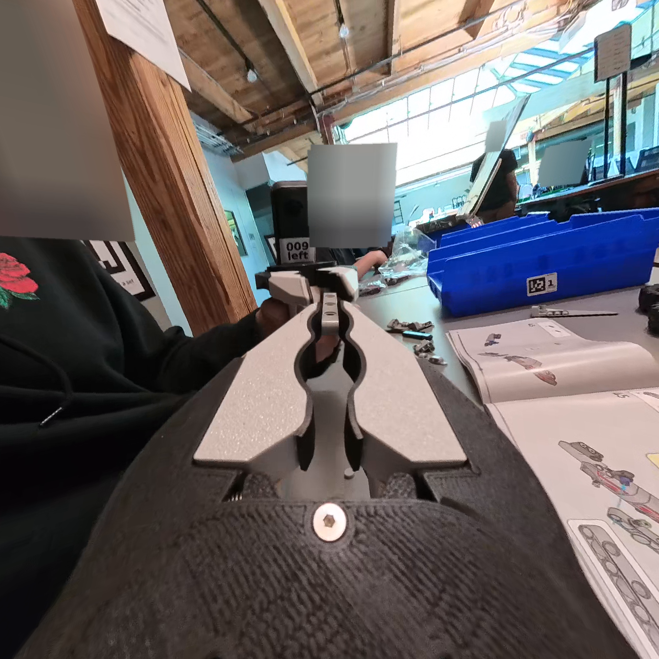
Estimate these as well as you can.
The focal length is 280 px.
Question: For my depth test, please say which of the open instruction booklet at (570, 410) and the short light-grey Lego beam at (330, 313) is the farther object.
Answer: The open instruction booklet.

Question: Along the viewing direction, how far away is the spot at pixel (118, 463)? Roughly is fine.
Answer: Around 24 cm.

Question: Find the depth of the spot at pixel (524, 11). Roughly is fine.
Answer: Around 379 cm.

Question: Which sits closer to the camera, the spot at pixel (578, 541) or the spot at pixel (550, 610), in this frame?
Answer: The spot at pixel (550, 610).

